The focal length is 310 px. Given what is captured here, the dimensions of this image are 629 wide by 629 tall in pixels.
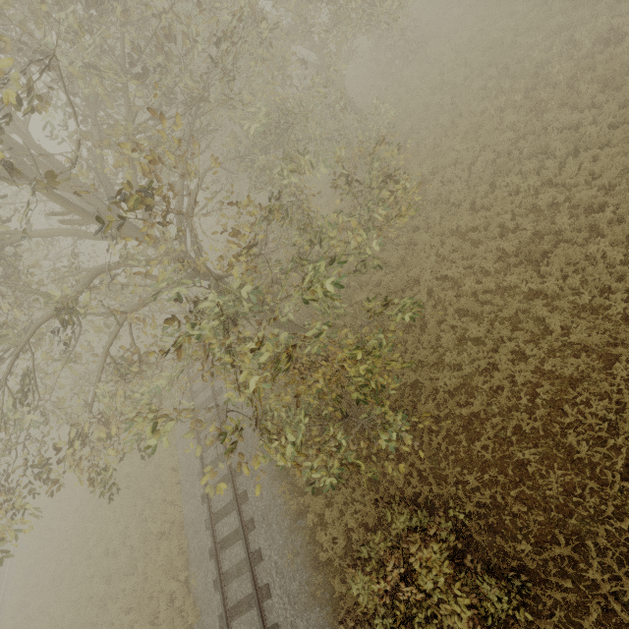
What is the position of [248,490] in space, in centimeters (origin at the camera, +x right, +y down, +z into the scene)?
(-266, 708, 1262)

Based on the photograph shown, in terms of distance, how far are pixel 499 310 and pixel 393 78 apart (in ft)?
54.7

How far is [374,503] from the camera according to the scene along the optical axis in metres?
10.4

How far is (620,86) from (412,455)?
15.2 meters

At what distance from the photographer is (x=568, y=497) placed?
26.1 feet

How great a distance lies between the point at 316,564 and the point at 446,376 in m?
7.55

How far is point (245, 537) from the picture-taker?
38.5 feet

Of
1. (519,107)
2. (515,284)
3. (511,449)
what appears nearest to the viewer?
(511,449)

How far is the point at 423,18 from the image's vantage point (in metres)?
19.6

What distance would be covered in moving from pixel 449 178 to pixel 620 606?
14304 millimetres

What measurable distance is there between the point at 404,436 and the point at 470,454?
3.30 m

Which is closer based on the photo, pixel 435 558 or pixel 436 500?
pixel 435 558

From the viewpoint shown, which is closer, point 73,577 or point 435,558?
point 435,558

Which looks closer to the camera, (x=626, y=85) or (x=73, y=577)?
(x=626, y=85)

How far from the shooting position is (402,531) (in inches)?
297

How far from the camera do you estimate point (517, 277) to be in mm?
10664

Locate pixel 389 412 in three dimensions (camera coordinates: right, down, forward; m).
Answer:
(1.97, 2.57, 8.25)

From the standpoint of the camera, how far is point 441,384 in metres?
10.2

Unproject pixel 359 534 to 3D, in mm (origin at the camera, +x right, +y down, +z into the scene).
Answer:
(1447, 7110, 10180)

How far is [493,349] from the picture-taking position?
1032 cm

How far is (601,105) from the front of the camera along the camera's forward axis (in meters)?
11.6

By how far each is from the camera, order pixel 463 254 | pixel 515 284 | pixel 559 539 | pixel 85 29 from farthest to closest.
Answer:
1. pixel 463 254
2. pixel 515 284
3. pixel 559 539
4. pixel 85 29

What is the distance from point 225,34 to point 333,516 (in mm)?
13771
